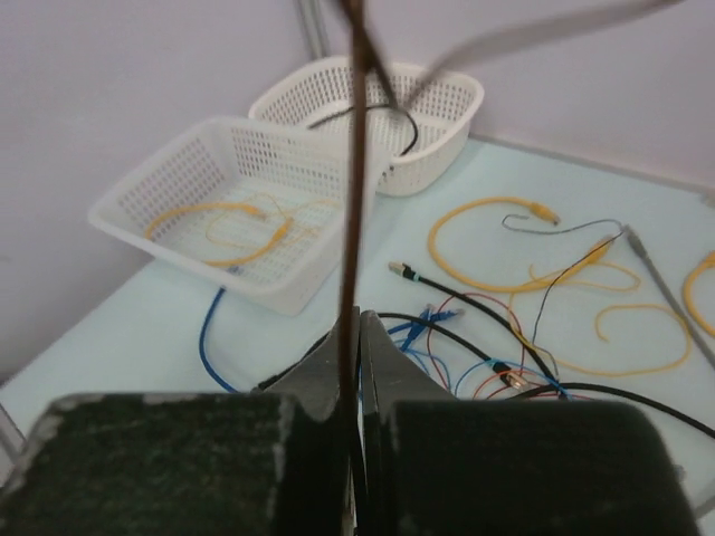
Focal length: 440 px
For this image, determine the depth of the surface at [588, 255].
51.3 cm

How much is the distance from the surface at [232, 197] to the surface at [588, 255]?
52.3 cm

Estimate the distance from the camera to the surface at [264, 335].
52.6 cm

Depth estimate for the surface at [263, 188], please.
70.5 cm

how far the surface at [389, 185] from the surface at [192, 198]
31.3 cm

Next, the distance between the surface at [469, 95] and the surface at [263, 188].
35.2 cm

